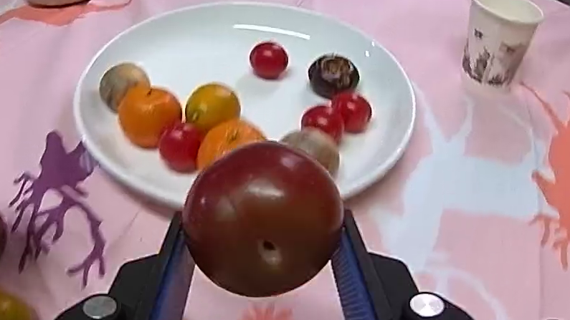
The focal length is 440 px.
For a time-of-flight sensor at the lens, would the dark brown fruit @ (x=261, y=211) or the paper cup return its echo later? Answer the dark brown fruit @ (x=261, y=211) or the paper cup.
the paper cup
Sorting the image centre and the paper cup by x descending, which comes first, the centre or the object?
the object
Suppose the paper cup and the dark brown fruit @ (x=261, y=211) were aligned directly in front of the lens, one behind the other. Which would be hidden, the paper cup or the dark brown fruit @ (x=261, y=211)?
the paper cup
If the paper cup drifted to the left in the image, would it gain clearance from the dark brown fruit @ (x=261, y=211)?
no
If objects were handed over in order from the top of the image to the bottom, which of the paper cup or the dark round fruit @ (x=333, y=75) would be handed over first?
the paper cup
